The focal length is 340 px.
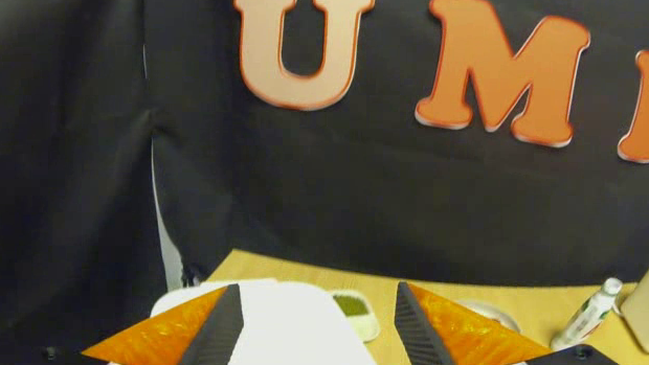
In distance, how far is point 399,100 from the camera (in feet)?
2.12

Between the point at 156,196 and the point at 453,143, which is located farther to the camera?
the point at 156,196

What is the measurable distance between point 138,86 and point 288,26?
1.476 feet

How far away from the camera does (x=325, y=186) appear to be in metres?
0.77

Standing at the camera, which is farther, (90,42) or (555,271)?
(555,271)

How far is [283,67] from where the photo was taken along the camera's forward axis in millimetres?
677

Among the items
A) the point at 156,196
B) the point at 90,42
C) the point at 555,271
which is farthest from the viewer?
the point at 156,196

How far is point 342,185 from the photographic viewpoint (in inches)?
29.63

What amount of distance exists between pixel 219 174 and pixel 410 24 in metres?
0.64

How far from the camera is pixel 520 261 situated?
0.71m

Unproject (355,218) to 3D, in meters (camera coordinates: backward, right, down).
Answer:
(-0.777, 0.072, 0.095)

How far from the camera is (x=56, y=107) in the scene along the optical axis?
1.715 feet

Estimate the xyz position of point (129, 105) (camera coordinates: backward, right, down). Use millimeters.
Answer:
(-744, -510, -220)

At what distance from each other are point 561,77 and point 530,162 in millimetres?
219

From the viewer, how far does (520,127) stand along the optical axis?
1.965 feet

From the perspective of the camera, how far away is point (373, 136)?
690 mm

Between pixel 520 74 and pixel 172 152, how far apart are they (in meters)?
0.89

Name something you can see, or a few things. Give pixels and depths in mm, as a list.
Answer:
- table (484,300): 644 mm
